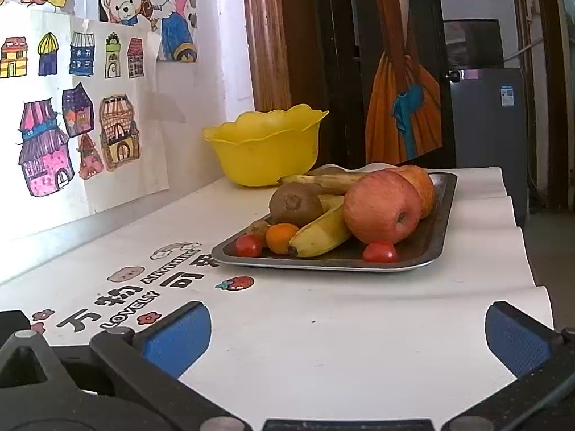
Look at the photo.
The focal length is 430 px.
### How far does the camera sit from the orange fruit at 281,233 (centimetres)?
Depth: 38.4 centimetres.

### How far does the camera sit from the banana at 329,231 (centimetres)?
Depth: 37.4 centimetres.

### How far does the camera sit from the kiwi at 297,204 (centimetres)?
Depth: 40.2 centimetres.

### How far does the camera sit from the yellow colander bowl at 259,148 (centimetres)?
Depth: 63.0 centimetres.

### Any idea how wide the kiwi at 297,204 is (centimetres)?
Maybe 5.6 centimetres.

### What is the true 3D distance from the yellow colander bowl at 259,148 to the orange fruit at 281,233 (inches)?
Just about 11.0 inches.

